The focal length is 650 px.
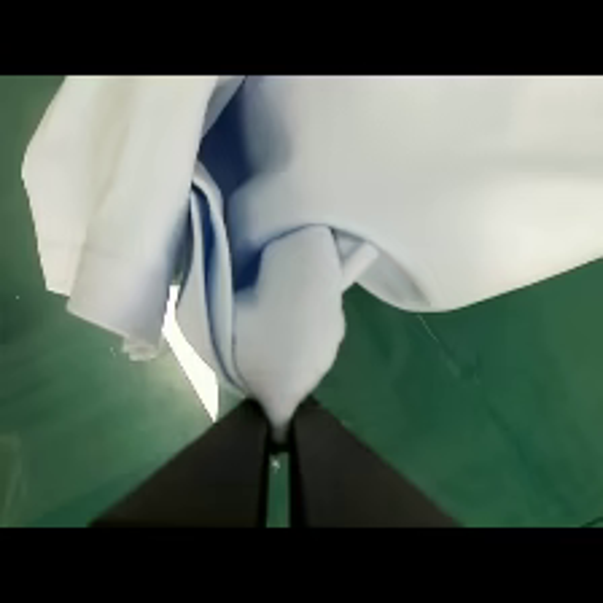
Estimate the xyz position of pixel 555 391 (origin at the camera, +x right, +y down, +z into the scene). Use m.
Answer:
(0.157, 0.046, 0.369)

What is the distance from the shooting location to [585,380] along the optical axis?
0.37 metres

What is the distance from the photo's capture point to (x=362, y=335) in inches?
13.91

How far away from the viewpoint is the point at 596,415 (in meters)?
0.37

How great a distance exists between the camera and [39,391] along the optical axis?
348 millimetres

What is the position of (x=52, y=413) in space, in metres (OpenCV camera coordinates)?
(-0.124, 0.055, 0.350)

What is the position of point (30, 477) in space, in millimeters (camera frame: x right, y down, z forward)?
(-138, 92, 356)

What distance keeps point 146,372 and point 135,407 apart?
0.068ft

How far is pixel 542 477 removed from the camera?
0.38 metres

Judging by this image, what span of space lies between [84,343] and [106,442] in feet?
0.19

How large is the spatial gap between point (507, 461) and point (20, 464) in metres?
0.28

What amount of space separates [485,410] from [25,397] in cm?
25.5

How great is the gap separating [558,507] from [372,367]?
14.4 centimetres

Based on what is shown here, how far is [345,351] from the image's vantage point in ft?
1.17

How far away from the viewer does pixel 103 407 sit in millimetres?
352

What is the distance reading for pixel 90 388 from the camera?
0.35 m

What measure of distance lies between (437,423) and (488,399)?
0.03 metres

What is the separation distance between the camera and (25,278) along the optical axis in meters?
0.34
